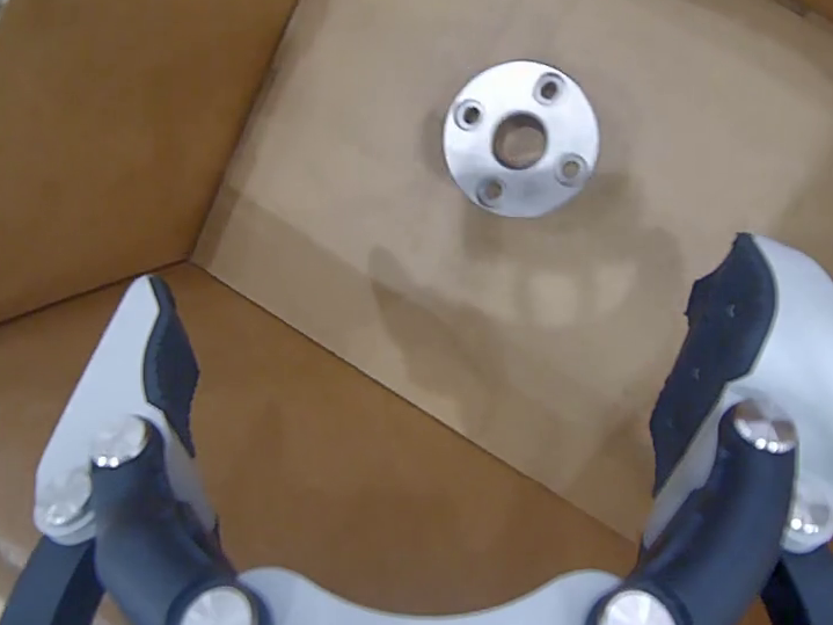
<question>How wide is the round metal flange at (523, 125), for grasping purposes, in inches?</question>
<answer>Around 2.3 inches across.</answer>
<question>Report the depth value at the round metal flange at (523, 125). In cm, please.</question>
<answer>21.7 centimetres, roughly.</answer>
